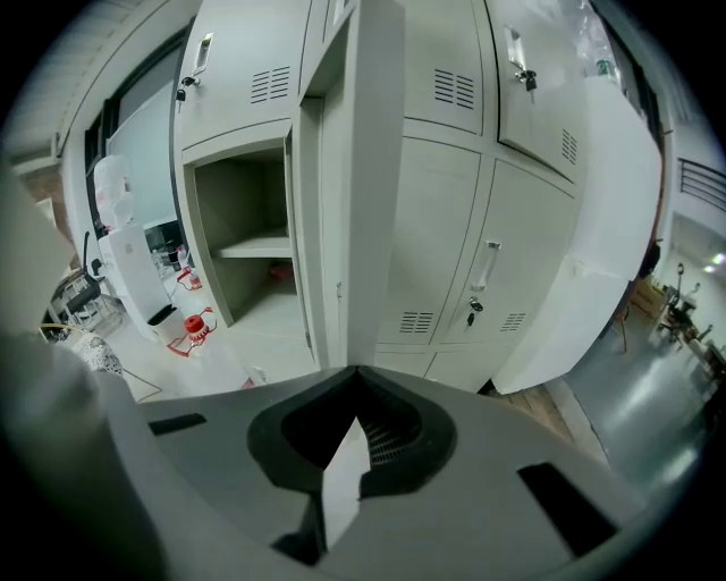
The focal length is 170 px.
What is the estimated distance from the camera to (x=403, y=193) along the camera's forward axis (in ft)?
0.805

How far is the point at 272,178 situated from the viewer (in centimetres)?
56.0

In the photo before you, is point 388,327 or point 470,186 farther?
point 388,327

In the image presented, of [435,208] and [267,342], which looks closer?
[435,208]

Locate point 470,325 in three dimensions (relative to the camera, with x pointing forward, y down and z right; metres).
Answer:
(0.331, 0.086, 0.239)

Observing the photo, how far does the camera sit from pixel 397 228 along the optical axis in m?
0.274

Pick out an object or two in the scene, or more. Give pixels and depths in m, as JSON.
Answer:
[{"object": "vertical pull handle", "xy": [488, 266], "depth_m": 0.298}, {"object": "small key", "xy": [470, 305], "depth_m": 0.345}]

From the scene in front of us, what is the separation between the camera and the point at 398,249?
291mm

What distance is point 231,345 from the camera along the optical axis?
450mm

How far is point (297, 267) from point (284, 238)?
6.99 inches

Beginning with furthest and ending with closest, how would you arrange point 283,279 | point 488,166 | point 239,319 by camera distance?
point 283,279, point 239,319, point 488,166

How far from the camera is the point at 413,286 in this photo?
32.7 cm

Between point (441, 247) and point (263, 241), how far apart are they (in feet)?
1.413

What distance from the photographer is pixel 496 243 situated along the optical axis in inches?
10.80

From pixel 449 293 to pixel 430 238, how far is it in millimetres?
127

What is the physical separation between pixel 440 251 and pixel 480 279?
0.118 meters

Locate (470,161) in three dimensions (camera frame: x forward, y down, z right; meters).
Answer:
(0.211, -0.199, 0.176)

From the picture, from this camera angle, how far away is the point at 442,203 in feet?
0.817
